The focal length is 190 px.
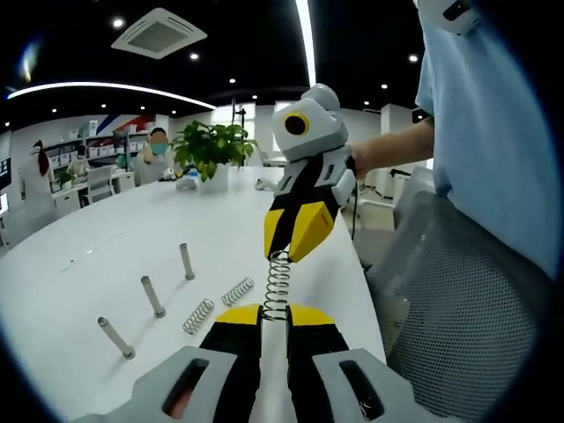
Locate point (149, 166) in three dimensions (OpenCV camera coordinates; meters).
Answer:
(-1.095, -0.457, 1.279)

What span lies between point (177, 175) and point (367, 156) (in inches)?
46.72

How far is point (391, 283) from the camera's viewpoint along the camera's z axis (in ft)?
0.74

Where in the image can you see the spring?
(278,280)

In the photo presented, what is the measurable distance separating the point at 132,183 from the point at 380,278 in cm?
347.0

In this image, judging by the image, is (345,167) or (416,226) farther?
(416,226)

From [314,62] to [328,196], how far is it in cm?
352.9

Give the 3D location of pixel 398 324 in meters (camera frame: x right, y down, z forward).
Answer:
(0.160, 0.138, 0.176)

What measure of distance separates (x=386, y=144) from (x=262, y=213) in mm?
387

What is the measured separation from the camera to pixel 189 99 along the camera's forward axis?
13.795 feet

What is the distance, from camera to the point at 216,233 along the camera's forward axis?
409 millimetres

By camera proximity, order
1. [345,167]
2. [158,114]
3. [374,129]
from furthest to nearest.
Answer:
1. [158,114]
2. [374,129]
3. [345,167]

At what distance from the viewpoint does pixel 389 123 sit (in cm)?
328.2

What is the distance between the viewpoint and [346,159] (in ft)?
0.55

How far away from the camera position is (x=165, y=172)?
1.14m

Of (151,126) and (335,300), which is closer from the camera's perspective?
(335,300)

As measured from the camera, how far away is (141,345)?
0.13m

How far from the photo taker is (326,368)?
45 millimetres
